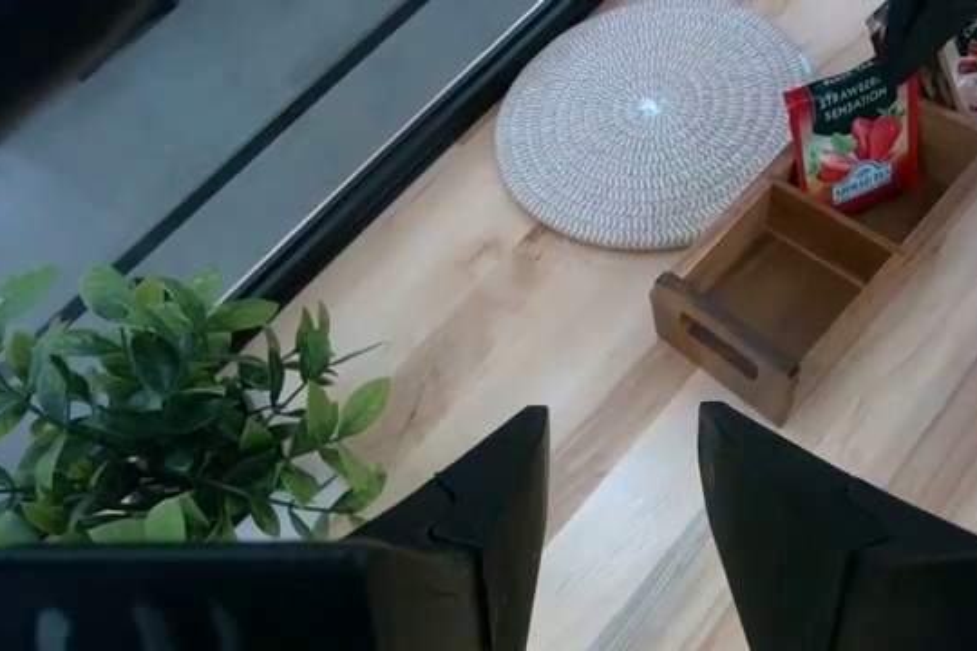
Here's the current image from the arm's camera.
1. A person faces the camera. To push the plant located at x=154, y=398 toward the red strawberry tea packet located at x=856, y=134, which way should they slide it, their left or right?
Left
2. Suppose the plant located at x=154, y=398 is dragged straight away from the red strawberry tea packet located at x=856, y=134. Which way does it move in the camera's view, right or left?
Left
